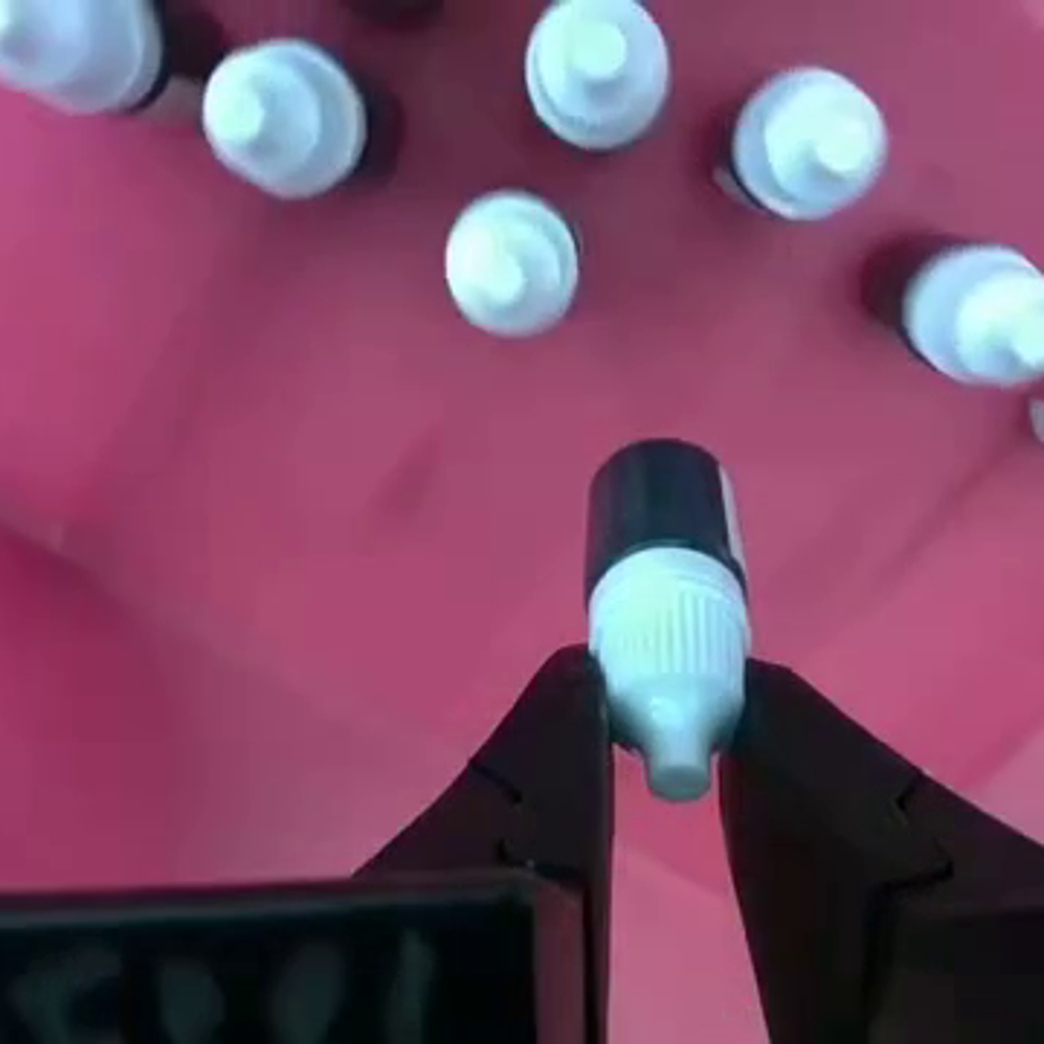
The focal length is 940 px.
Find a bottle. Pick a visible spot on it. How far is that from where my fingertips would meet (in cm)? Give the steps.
Where the fingertips would meet: at (678, 696), depth: about 11.0 cm
Bottle: at (598, 44), depth: about 10.3 cm
Forward = object depth - fingertip depth = 10.3 - 11.0 = -0.7 cm
Right of the fingertips: about -0.9 cm
Down from the fingertips: about -7.3 cm
Total distance = sqrt(forward^2 + right^2 + down^2) = sqrt((-0.7)^2 + (-0.9)^2 + (-7.3)^2) = 7.4 cm
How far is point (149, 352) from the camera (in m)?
0.163
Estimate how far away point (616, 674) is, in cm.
9.4
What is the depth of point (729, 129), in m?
0.149
